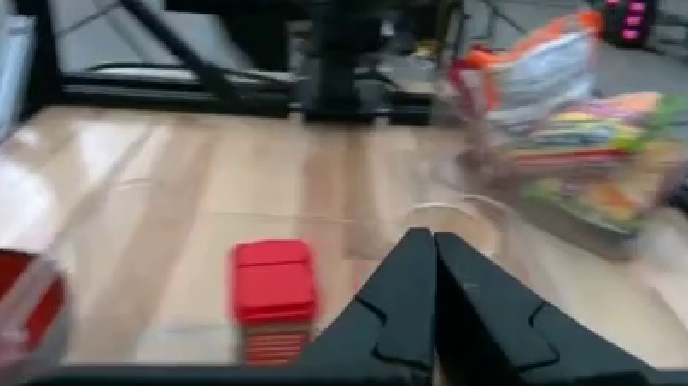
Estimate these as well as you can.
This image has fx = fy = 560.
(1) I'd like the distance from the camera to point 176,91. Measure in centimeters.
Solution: 72.8 centimeters
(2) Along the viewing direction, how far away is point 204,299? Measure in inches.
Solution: 16.5 inches
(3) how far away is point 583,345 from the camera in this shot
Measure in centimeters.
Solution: 6.2 centimeters
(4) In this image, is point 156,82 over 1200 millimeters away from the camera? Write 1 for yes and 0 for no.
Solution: 0
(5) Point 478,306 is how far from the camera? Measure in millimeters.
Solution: 73 millimeters
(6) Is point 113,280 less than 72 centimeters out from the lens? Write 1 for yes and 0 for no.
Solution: 1
